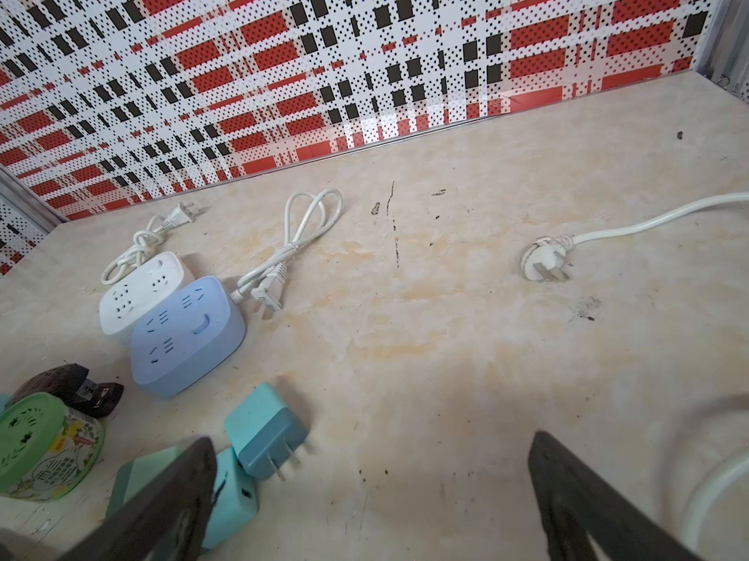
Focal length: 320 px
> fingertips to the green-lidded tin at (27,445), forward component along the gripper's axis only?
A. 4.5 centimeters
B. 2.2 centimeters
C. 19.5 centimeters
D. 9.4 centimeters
D.
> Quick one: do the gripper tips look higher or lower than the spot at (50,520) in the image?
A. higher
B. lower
A.
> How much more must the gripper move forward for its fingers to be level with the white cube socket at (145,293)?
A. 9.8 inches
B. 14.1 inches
A.
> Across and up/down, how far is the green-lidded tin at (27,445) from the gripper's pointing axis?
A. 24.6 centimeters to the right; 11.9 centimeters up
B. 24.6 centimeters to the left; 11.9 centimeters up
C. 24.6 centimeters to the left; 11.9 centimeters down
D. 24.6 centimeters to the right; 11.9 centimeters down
C.
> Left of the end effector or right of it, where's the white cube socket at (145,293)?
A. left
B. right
A.
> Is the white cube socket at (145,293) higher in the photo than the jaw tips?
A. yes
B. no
A.
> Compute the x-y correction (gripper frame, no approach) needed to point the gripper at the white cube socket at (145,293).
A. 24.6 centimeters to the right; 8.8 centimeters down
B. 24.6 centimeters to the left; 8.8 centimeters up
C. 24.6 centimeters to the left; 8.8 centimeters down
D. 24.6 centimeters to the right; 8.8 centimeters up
C.
